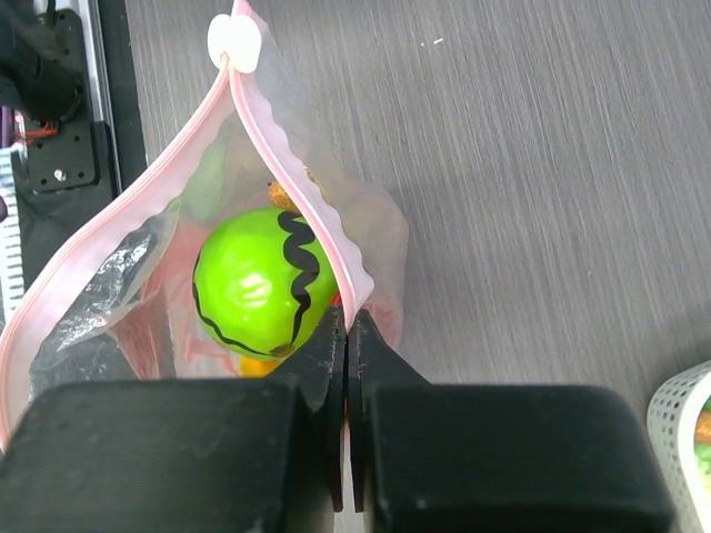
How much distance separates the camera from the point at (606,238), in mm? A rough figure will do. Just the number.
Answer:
448
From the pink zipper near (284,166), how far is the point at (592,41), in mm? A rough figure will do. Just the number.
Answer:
486
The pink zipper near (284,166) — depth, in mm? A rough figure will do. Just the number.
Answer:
131
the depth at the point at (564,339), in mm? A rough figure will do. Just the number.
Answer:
439
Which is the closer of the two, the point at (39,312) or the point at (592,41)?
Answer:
point at (39,312)
